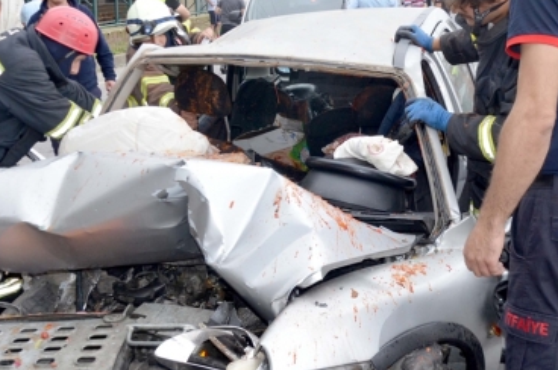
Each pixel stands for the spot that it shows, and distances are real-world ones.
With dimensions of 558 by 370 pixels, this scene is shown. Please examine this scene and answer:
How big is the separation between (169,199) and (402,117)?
1.54 meters

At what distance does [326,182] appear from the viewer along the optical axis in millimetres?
2733

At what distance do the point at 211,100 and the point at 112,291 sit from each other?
4.96 ft

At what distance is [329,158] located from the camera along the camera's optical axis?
9.36 feet

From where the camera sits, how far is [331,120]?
3.58m

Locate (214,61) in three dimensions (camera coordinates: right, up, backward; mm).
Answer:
(-262, 502, -2979)

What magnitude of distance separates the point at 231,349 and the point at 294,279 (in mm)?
243

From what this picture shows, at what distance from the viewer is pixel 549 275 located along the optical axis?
6.73 feet

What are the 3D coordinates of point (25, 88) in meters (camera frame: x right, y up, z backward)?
(-1.13, 0.43, -3.22)

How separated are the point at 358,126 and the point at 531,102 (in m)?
1.66

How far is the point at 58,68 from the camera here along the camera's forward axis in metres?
3.48

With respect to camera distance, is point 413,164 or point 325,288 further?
point 413,164

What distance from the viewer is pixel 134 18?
5768 millimetres

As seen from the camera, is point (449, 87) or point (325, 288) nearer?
point (325, 288)

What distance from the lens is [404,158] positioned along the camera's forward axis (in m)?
2.71

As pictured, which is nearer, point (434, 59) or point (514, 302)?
point (514, 302)

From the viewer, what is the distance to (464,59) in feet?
10.5

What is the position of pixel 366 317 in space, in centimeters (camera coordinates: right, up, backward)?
(24, -36, -207)

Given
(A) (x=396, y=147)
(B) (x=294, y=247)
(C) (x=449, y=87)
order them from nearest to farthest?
(B) (x=294, y=247) < (A) (x=396, y=147) < (C) (x=449, y=87)

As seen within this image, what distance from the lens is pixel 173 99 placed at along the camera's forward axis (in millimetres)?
3782

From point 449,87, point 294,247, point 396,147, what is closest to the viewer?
point 294,247

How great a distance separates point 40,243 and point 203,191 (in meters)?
0.57

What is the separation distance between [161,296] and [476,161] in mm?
1231
